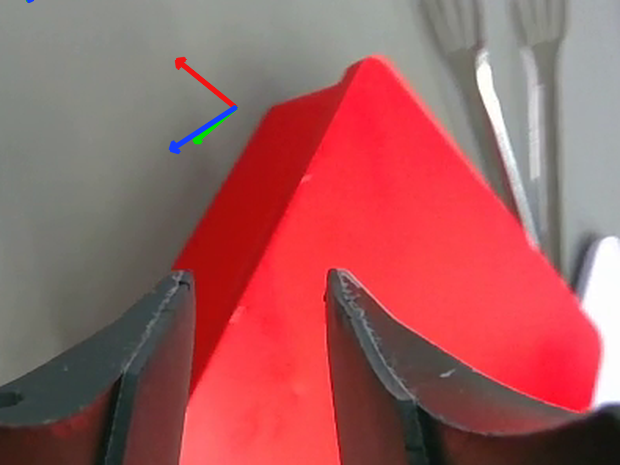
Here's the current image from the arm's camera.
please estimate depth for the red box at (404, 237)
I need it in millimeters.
around 269 mm
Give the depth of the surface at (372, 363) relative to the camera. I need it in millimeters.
around 90 mm
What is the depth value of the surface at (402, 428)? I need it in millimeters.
around 68 mm
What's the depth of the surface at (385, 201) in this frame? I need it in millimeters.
around 262 mm
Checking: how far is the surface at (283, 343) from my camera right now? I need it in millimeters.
around 218 mm
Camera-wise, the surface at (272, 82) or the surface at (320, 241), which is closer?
the surface at (320, 241)
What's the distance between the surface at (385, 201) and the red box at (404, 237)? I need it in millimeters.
around 19 mm
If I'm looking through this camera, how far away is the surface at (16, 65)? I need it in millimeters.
around 228 mm
